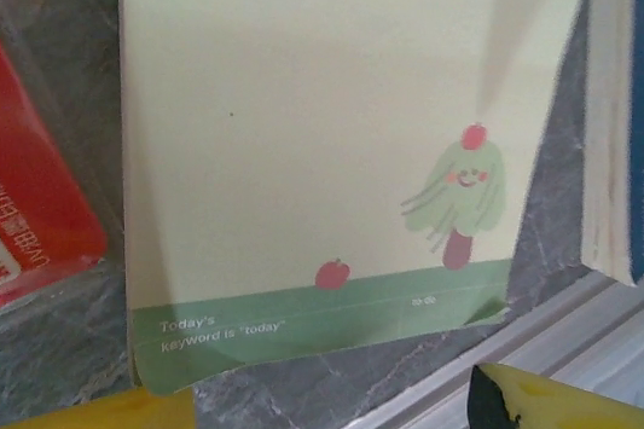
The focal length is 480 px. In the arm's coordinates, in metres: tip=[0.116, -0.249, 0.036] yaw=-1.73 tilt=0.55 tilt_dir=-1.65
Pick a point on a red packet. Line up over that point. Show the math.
Red packet: at (22, 230)
Where the gripper would land: (306, 361)
Offset right in the image: about -0.044 m
Offset up in the image: about 0.039 m
Image right, in the arm's axes = (cos(yaw), sin(yaw)) = (cos(-1.73), sin(-1.73)) = (-0.159, -0.987)
Image up, in the arm's axes = (-sin(yaw), cos(yaw)) = (0.987, -0.159)
Move = offset right * image right + offset up * image up = -0.044 * (-0.159, -0.987) + 0.039 * (0.987, -0.159) = (0.045, 0.037) m
Target = tip + move = (0.116, -0.249) + (0.045, 0.037) = (0.161, -0.212) m
Length of the move = sqrt(0.045^2 + 0.037^2) = 0.058 m
Lined up to begin with (within 0.02 m)? 0.058 >= 0.02, so no
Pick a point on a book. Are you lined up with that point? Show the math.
Book: at (338, 86)
Where the gripper would land: (306, 361)
Offset right in the image: about 0.008 m
Offset up in the image: about 0.057 m
Image right, in the arm's axes = (cos(yaw), sin(yaw)) = (cos(-1.73), sin(-1.73)) = (-0.159, -0.987)
Image up, in the arm's axes = (-sin(yaw), cos(yaw)) = (0.987, -0.159)
Move = offset right * image right + offset up * image up = 0.008 * (-0.159, -0.987) + 0.057 * (0.987, -0.159) = (0.055, -0.017) m
Target = tip + move = (0.116, -0.249) + (0.055, -0.017) = (0.171, -0.266) m
Length of the move = sqrt(0.055^2 + (-0.017)^2) = 0.058 m
Lined up (within 0.02 m)? 0.058 >= 0.02, so no
